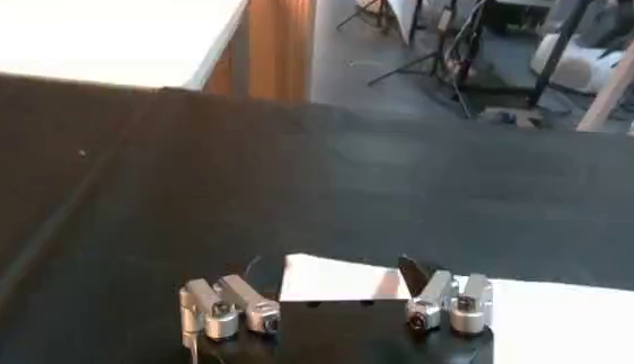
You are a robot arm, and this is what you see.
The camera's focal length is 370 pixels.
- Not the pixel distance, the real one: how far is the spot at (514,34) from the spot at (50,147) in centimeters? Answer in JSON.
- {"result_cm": 405.9}
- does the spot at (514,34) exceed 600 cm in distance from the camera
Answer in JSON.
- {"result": false}
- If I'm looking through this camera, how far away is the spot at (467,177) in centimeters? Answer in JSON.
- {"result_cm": 31.9}
